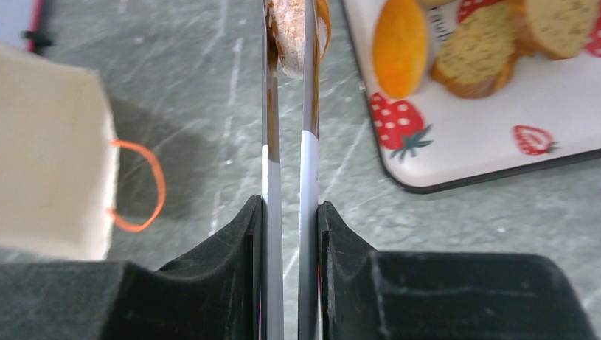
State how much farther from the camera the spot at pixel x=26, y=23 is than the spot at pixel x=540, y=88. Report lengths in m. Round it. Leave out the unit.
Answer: 0.22
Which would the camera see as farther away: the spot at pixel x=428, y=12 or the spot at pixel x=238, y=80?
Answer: spot at pixel x=238, y=80
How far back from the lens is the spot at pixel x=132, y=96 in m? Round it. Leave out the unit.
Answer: 0.50
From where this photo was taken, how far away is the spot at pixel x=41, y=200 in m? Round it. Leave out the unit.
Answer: 0.35
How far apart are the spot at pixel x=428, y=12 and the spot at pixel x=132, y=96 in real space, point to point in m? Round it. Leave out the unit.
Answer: 0.44
